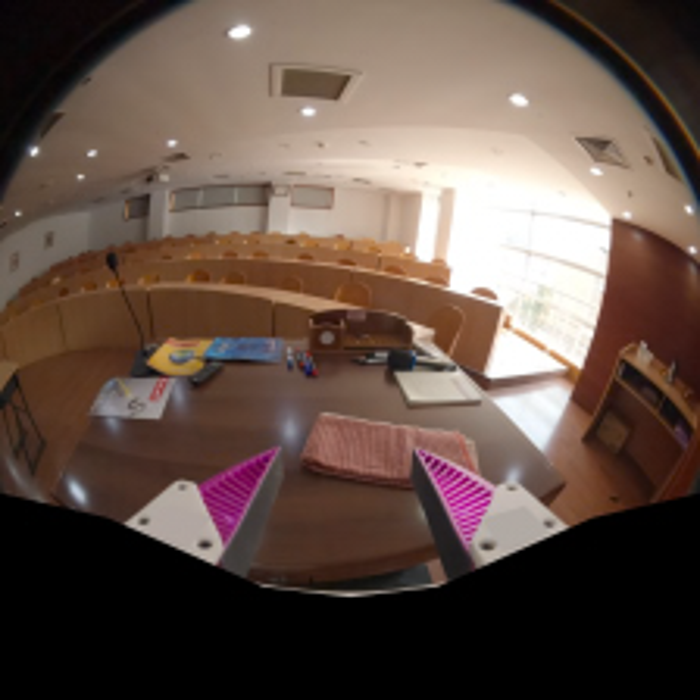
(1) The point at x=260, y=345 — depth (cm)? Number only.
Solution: 100.2
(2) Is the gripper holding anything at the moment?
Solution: No, there is nothing held between its fingers.
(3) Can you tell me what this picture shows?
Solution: A gripper with pink-ribbed fingers faces a brown desk holding a folded reddish cloth, magazines, a microphone and other small items, with curved rows of wooden seating in a lecture hall behind it.
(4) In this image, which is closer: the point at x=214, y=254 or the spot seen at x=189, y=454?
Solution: spot seen at x=189, y=454
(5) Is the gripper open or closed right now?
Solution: The gripper is open, with its two fingers spread apart.
